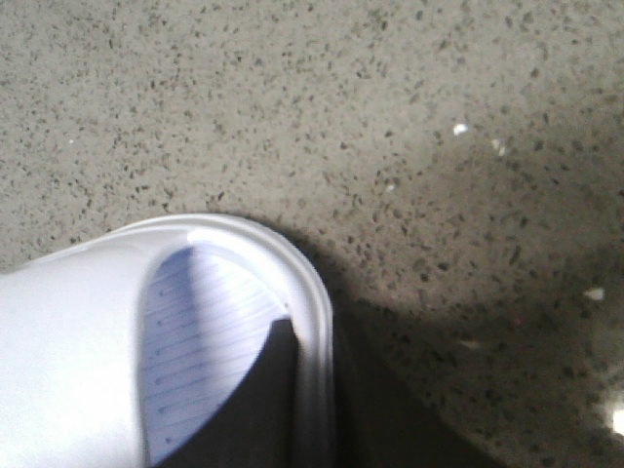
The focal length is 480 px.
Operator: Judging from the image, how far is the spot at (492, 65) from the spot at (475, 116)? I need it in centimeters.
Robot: 1.5cm.
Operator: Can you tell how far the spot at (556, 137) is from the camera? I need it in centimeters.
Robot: 12.1cm.
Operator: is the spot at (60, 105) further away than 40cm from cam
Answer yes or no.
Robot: No.
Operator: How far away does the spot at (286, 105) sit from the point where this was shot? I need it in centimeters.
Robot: 15.6cm.
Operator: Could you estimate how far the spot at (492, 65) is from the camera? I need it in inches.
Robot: 5.2in.
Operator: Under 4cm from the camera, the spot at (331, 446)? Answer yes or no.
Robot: No.
